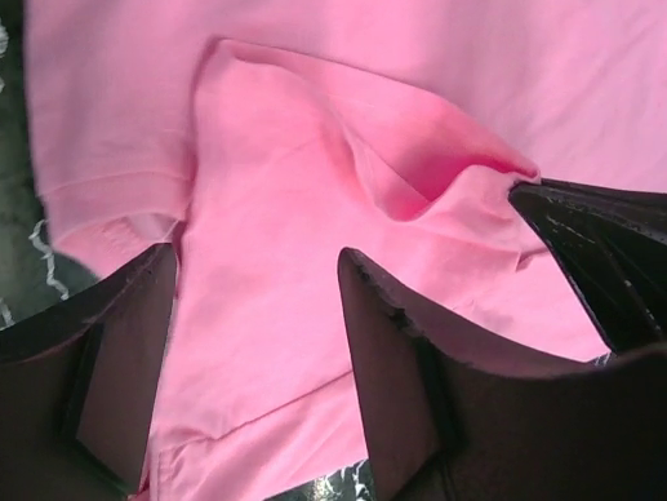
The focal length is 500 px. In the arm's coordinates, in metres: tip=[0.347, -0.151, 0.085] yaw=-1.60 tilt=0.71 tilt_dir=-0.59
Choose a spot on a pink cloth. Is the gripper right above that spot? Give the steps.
Pink cloth: pixel (508, 0)
Going straight down, the gripper lands at: (189, 200)
Error right in the image ~ 0.166 m
Error up in the image ~ 0.086 m
Image right, in the arm's axes = (cos(yaw), sin(yaw)) = (cos(-1.60), sin(-1.60)) = (-0.029, -1.000)
Image up, in the arm's axes = (-sin(yaw), cos(yaw)) = (1.000, -0.029)
Move = error right * image right + error up * image up = 0.166 * (-0.029, -1.000) + 0.086 * (1.000, -0.029) = (0.081, -0.168) m
Goal = tip + move = (0.347, -0.151) + (0.081, -0.168) = (0.428, -0.319) m
Length of the move = sqrt(0.081**2 + (-0.168)**2) = 0.187 m
Lined up (within 0.02 m)? 0.187 >= 0.02, so no
